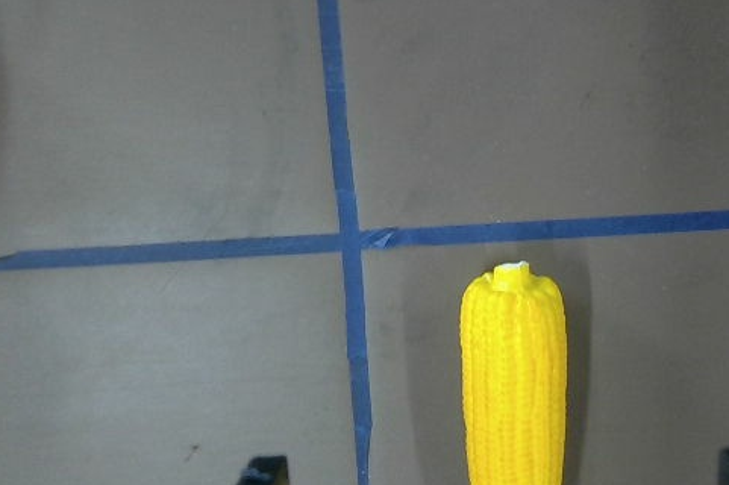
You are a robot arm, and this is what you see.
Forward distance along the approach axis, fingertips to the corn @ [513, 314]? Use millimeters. 159
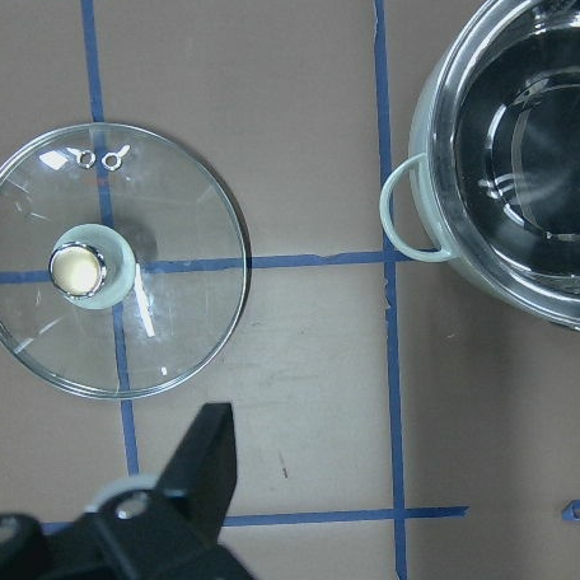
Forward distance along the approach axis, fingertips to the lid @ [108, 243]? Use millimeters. 308
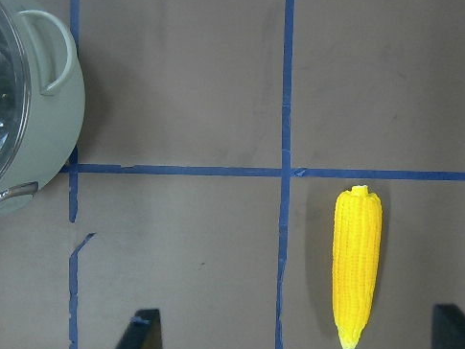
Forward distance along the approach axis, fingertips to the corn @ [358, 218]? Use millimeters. 306
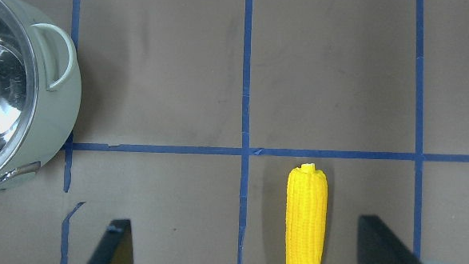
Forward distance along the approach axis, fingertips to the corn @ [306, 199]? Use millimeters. 290
